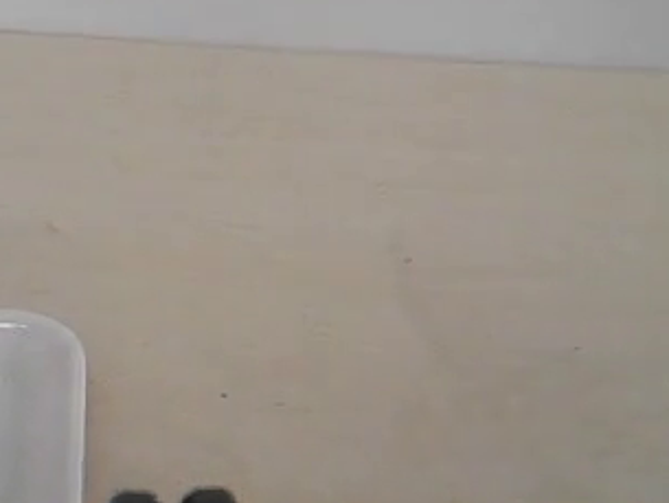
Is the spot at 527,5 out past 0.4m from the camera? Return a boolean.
true
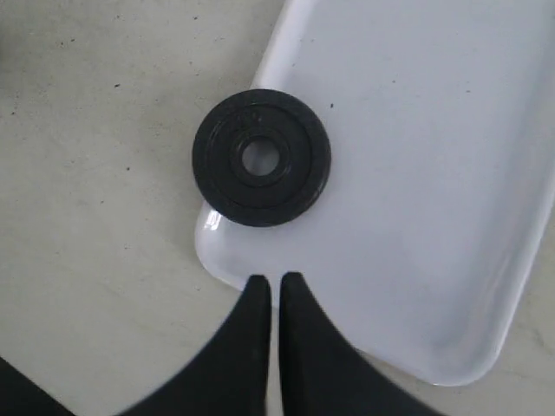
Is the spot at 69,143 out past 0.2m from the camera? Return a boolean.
true
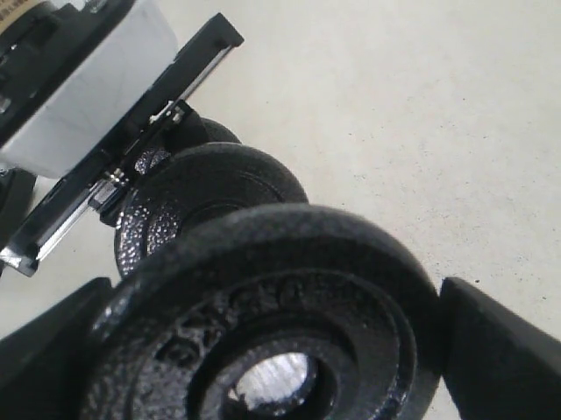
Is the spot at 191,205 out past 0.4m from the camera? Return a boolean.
false
